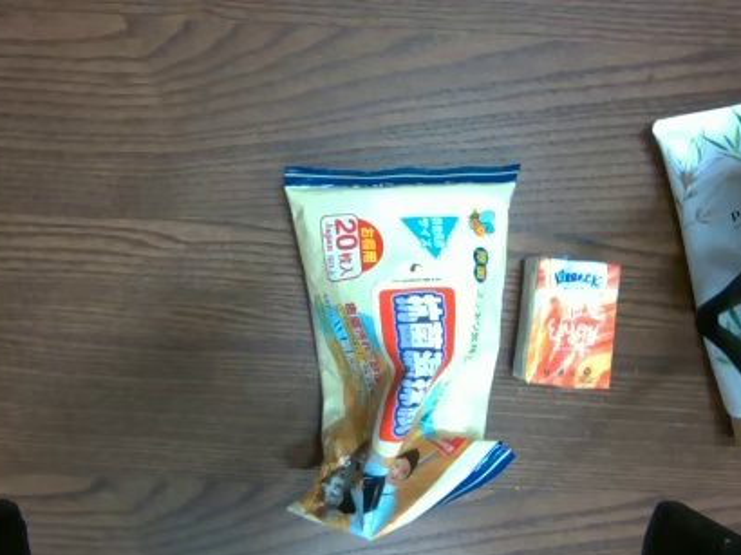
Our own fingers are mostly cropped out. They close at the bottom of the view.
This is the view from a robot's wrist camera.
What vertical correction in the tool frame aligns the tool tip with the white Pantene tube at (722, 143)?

up by 1.8 centimeters

